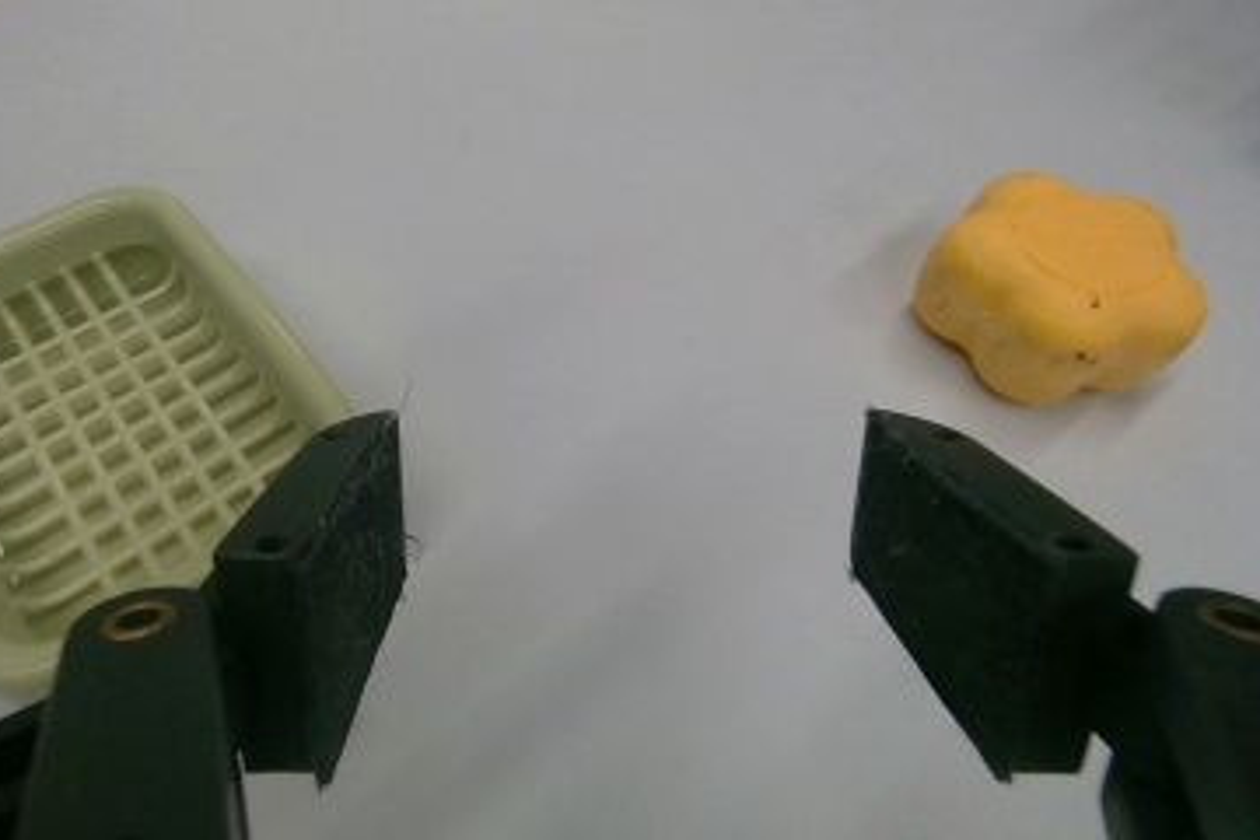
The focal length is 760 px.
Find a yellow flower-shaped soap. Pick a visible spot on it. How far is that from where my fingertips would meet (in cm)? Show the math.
Where the fingertips would meet: at (618, 463), depth ≈ 11.2 cm
Yellow flower-shaped soap: at (1062, 292), depth ≈ 18.0 cm
Forward = object depth − fingertip depth = 18.0 − 11.2 = 6.8 cm
Right of the fingertips ≈ 11.3 cm
Down from the fingertips ≈ -3.7 cm
Straight-line distance = √(forward² + right² + down²) = √(6.8² + 11.3² + (-3.7)²) = 13.7 cm
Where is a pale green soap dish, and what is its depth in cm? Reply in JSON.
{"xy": [71, 411], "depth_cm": 18.1}
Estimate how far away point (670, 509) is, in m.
0.18
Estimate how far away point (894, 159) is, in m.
0.26
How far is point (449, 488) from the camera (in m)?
0.19
